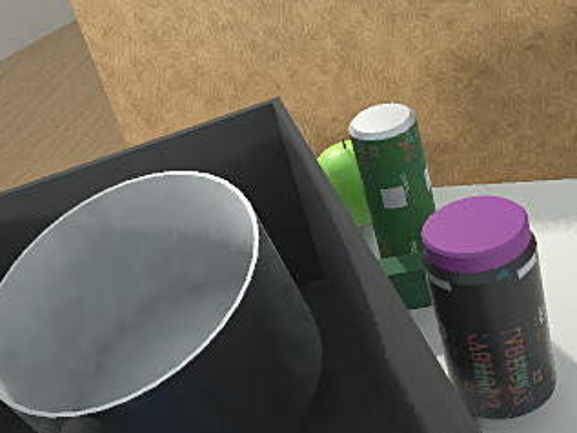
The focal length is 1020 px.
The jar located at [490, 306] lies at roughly 0.611m from the camera.
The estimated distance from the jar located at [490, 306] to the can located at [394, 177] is 0.193m.
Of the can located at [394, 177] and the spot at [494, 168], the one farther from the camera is the spot at [494, 168].
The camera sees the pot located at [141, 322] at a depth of 0.786m.
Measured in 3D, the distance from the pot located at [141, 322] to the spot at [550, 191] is 0.369m.
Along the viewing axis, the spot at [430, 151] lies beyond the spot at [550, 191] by 0.268m.
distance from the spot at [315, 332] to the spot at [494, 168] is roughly 0.503m
